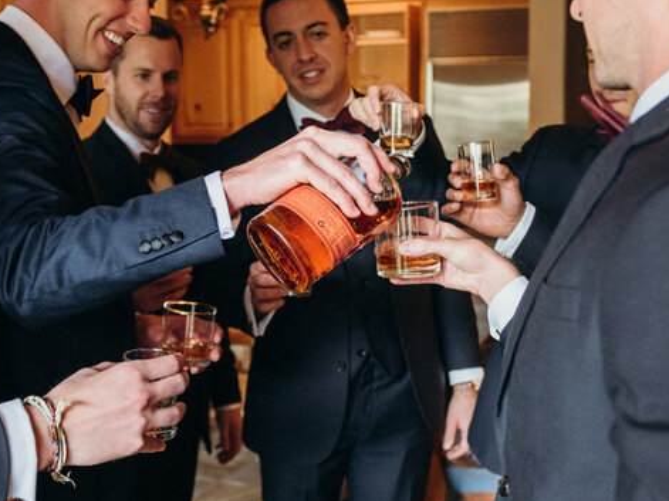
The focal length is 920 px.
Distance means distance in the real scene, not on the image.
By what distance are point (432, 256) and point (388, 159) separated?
10.9 inches

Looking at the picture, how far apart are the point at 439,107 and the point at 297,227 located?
5486mm

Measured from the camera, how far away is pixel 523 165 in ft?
8.48

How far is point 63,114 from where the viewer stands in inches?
58.3

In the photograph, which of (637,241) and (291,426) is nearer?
(637,241)

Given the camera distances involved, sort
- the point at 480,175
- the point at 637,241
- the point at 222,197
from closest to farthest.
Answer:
the point at 637,241, the point at 222,197, the point at 480,175

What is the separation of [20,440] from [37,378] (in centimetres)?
50

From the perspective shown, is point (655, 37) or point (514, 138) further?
point (514, 138)

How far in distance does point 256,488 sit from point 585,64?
8.87ft

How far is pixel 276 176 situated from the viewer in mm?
1236

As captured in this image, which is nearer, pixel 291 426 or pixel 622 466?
pixel 622 466

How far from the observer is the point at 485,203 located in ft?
6.08

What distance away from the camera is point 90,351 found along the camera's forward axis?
1492 millimetres

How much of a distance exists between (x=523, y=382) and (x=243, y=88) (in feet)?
21.5

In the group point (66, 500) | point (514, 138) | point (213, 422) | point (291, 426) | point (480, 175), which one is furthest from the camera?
point (514, 138)

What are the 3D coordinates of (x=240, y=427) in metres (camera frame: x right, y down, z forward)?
(-0.28, 0.53, 2.79)

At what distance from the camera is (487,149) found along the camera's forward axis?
180 cm

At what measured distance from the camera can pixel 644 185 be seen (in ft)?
2.75

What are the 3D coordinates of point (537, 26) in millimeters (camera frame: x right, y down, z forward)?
(1075, -1196, 4907)

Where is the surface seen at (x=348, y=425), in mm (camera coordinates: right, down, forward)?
(33, 435, 2340)

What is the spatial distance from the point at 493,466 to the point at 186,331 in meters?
0.59

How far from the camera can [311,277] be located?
1.28m

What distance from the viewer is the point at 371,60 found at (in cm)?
683
